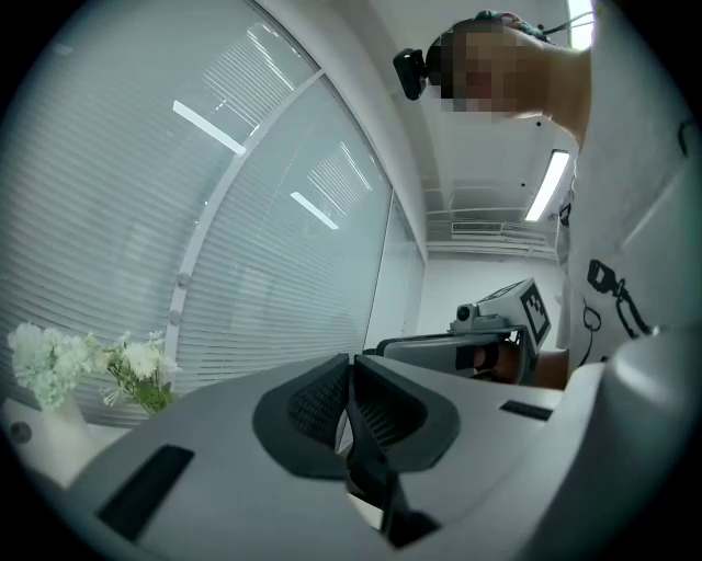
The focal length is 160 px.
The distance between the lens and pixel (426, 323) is 121 in.
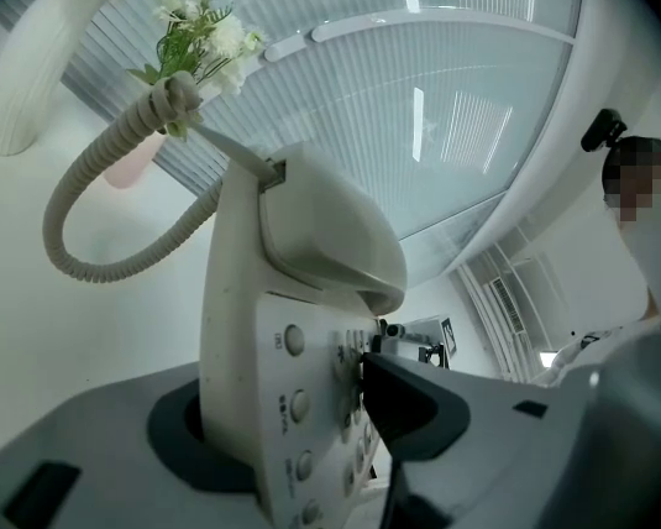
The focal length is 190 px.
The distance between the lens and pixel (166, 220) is 11 in.
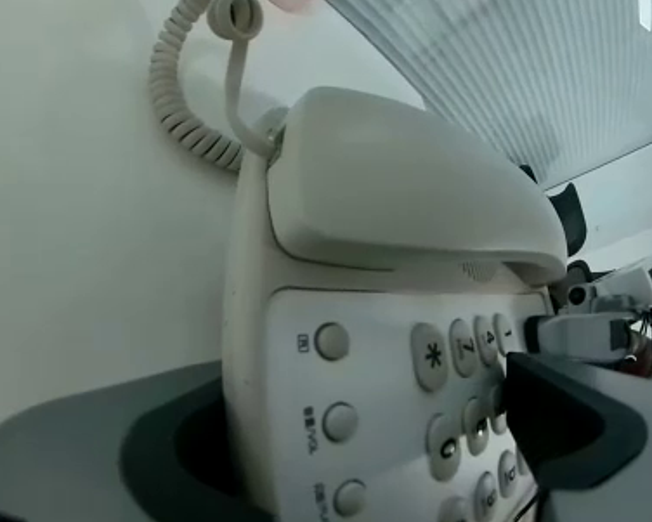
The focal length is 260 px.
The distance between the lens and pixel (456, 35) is 13 in.
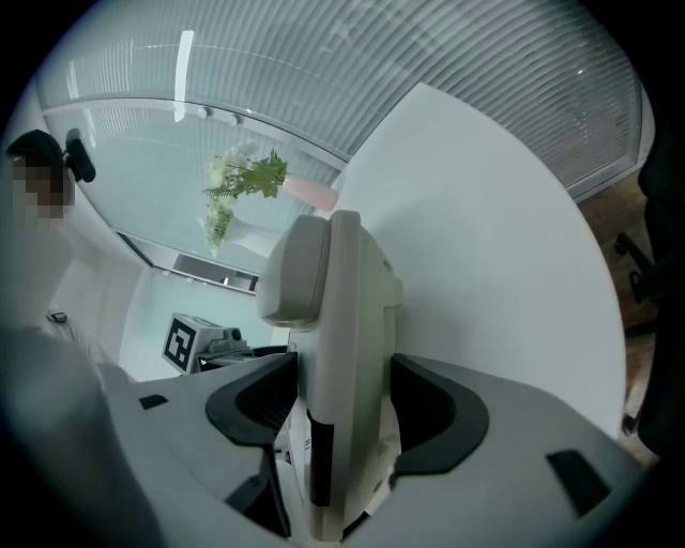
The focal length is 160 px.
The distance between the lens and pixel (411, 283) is 5 in.
